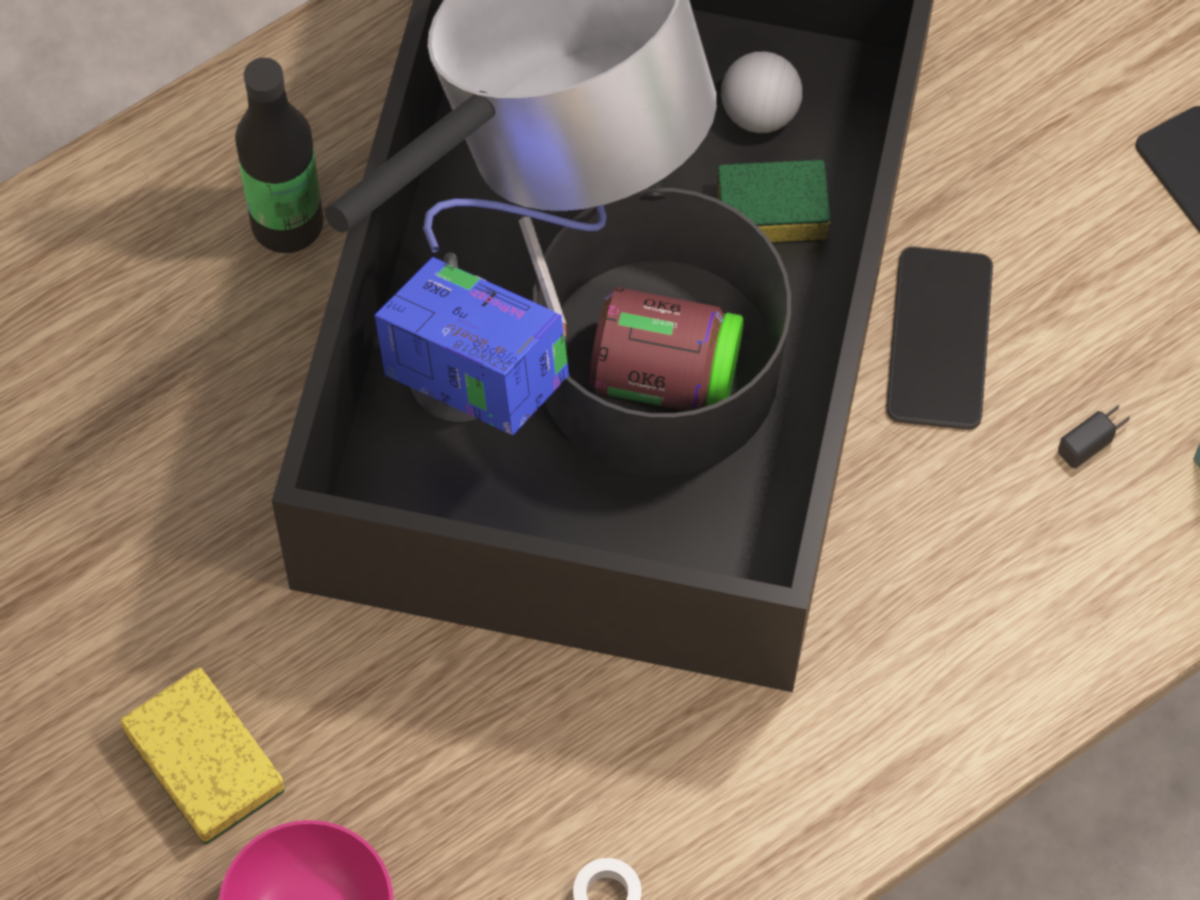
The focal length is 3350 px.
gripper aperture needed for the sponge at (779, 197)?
About 0.08 m.
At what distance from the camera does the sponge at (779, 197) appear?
About 2.72 m.
